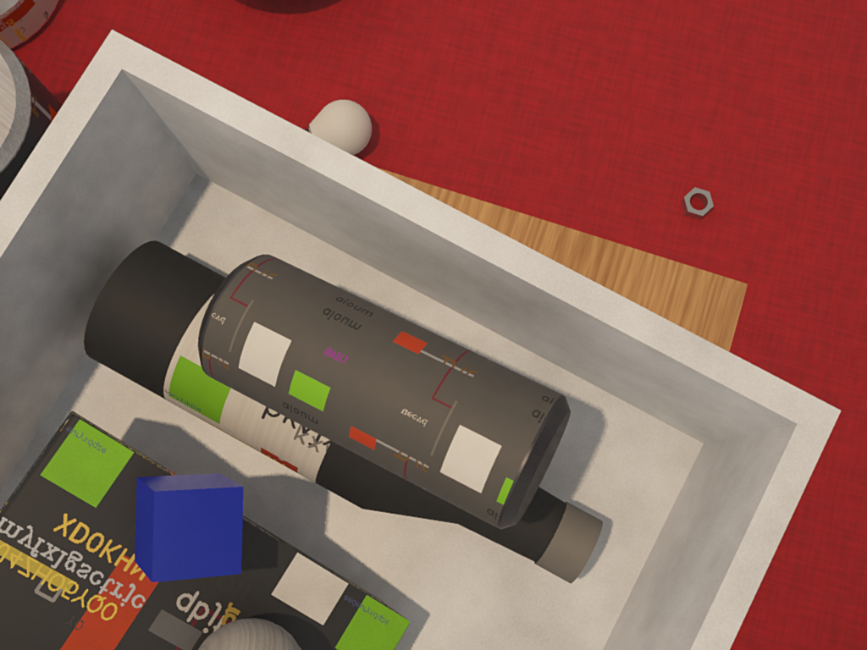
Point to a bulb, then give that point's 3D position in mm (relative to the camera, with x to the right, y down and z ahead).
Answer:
(343, 126), at (-42, -94, 454)

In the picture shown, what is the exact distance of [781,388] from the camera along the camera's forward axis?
13.36 inches

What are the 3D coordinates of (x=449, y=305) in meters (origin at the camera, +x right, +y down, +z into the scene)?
(0.007, -0.009, 0.456)

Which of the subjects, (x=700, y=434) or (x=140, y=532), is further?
(x=700, y=434)

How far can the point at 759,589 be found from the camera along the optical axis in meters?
0.443

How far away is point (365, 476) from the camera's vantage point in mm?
395

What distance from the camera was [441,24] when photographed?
493mm

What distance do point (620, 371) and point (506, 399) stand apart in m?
0.090

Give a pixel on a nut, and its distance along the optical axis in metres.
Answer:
(702, 196), 0.473 metres

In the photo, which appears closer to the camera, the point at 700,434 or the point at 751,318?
the point at 700,434

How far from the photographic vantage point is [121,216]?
421 millimetres

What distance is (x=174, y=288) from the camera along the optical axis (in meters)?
0.406

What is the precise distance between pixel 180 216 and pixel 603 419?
0.742ft

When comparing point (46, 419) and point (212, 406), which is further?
point (46, 419)

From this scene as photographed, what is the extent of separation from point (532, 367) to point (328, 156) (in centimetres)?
15.8

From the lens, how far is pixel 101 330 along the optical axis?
1.328 ft

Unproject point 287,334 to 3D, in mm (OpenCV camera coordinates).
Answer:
(-52, 3, 343)

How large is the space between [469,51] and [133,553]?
29.0cm

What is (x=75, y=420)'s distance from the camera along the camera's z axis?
1.175 feet
